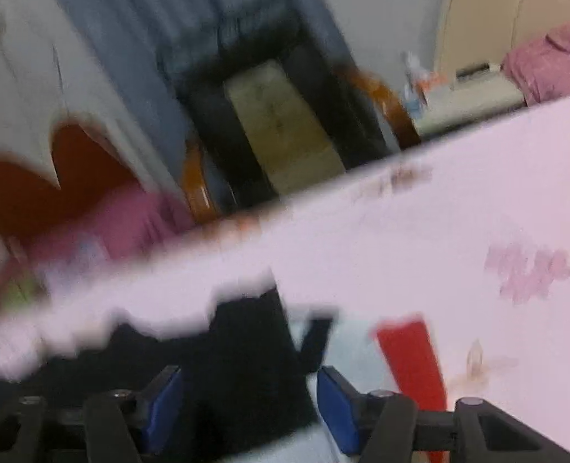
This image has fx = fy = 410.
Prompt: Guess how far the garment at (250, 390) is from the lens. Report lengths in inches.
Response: 6.4in

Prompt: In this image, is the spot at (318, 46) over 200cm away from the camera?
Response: Nope

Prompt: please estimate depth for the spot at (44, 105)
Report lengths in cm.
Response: 146.9cm

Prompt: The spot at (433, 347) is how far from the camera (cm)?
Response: 16.6cm

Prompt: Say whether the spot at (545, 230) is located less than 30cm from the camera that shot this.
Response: Yep

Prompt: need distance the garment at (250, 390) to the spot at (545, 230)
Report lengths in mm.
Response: 166mm

